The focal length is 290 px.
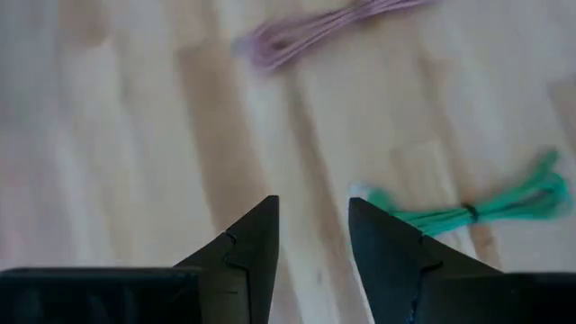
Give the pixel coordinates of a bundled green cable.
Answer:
(476, 209)

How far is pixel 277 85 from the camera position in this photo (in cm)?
21.8

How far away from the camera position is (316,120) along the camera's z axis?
21.5cm

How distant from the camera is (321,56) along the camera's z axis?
22.1 cm

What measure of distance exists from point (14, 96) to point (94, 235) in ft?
0.39

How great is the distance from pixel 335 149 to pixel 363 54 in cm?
7.7

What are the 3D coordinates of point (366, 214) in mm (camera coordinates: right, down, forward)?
(23, 15, 88)

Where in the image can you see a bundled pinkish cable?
[325, 26]

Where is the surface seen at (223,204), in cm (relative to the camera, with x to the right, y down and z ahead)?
(-4.7, 2.8, 20.8)

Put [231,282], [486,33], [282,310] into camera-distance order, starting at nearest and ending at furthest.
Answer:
1. [231,282]
2. [282,310]
3. [486,33]

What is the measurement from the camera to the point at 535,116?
219mm

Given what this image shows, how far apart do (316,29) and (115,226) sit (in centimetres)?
20.2

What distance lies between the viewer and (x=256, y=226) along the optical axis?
3.12 inches

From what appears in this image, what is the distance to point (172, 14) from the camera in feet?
0.73

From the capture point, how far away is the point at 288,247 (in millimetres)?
205

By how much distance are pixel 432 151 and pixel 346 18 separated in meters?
0.12

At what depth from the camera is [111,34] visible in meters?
0.22

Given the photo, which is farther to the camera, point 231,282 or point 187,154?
point 187,154

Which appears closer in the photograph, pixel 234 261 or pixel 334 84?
pixel 234 261
